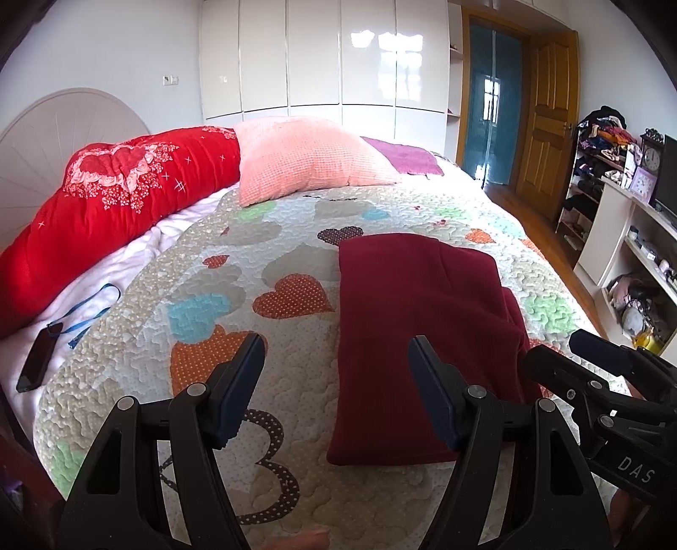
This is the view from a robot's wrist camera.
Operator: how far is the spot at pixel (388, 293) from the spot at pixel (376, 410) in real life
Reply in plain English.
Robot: 0.111 m or so.
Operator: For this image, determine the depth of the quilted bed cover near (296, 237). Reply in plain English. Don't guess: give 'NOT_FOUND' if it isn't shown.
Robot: Somewhere near 0.447 m.
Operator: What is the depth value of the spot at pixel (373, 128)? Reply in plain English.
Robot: I'd say 1.807 m.
